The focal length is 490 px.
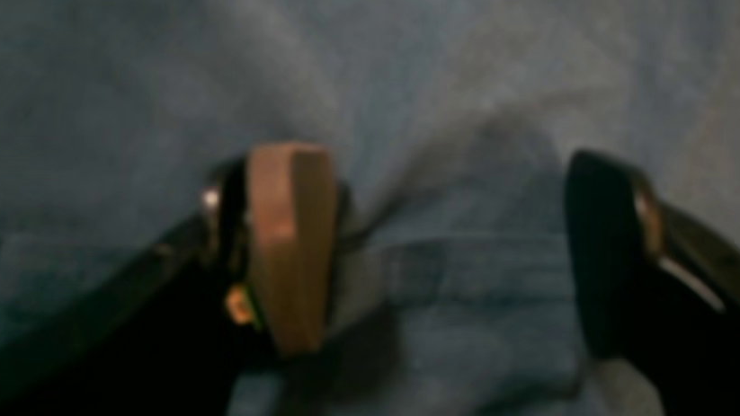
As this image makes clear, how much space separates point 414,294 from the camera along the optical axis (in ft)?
0.339

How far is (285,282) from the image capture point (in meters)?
0.083

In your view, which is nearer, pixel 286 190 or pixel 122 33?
pixel 286 190

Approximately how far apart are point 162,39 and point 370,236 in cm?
7.9

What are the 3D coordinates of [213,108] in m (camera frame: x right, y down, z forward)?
(-0.039, -0.025, 0.134)

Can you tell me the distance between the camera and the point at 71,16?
0.139 meters

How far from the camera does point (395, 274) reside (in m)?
0.104

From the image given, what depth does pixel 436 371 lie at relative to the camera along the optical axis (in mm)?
100

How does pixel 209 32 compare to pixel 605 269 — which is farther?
pixel 209 32

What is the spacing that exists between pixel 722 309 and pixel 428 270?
0.184 ft

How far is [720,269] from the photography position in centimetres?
6.4

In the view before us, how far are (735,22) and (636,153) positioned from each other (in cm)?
4.9

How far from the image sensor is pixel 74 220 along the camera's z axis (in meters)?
0.113

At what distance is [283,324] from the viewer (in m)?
0.085

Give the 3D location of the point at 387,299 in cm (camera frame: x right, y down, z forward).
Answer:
(0.4, 1.9, 10.4)

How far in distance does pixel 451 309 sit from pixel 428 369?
1.3 cm

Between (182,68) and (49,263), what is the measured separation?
57 mm

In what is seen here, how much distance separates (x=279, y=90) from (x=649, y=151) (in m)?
0.098

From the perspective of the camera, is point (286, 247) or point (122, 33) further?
point (122, 33)

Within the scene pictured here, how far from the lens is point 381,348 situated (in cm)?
10.2

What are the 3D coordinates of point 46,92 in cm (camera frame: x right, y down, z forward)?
(-7.9, -2.9, 13.7)
